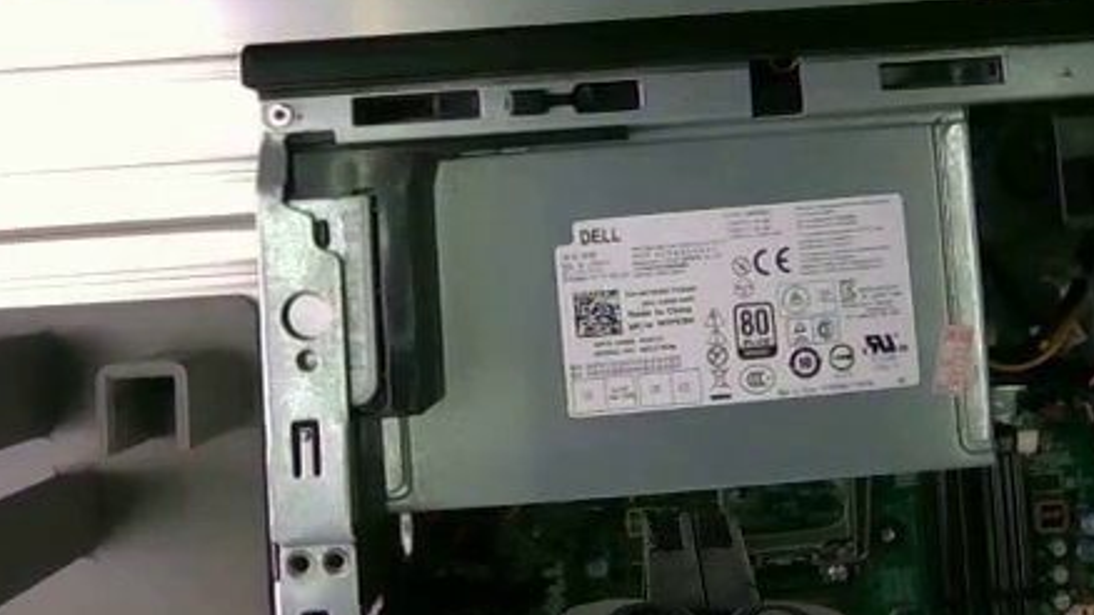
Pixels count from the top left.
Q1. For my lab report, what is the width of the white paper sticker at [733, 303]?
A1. 4.2 centimeters

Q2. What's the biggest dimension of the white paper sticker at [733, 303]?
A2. 7.7 centimeters

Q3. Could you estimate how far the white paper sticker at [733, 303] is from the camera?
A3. 21.6 centimeters

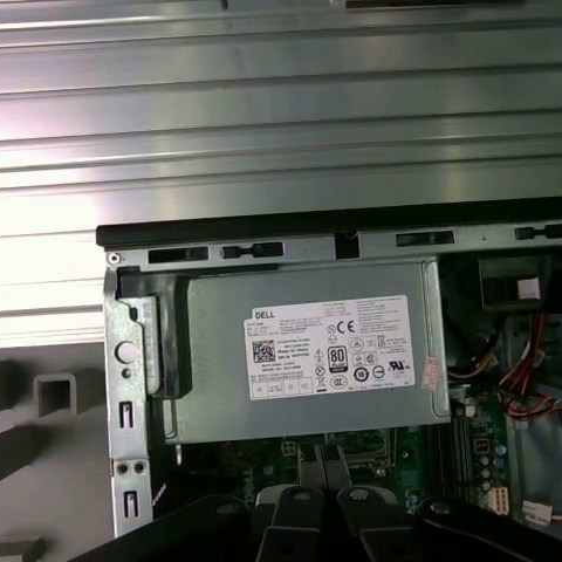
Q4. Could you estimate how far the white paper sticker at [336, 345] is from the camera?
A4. 21.6 centimeters

